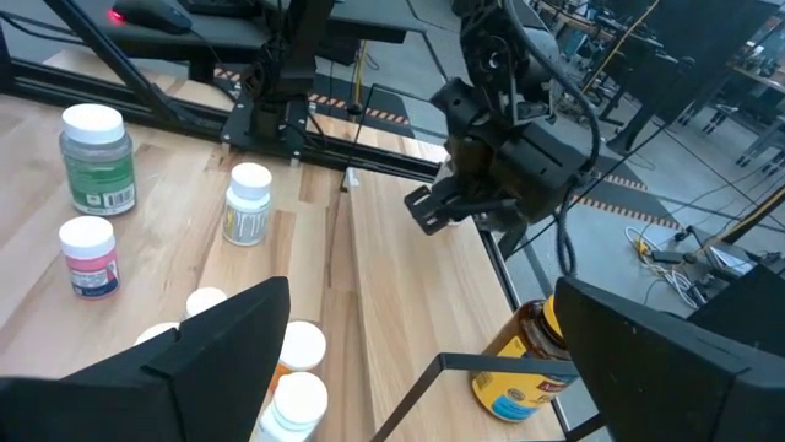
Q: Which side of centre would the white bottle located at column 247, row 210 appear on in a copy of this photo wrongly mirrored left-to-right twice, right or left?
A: Left.
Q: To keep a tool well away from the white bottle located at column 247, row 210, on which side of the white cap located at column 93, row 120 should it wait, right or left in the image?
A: Left.
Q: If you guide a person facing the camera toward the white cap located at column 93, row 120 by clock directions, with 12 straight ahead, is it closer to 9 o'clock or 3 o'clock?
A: 3 o'clock.
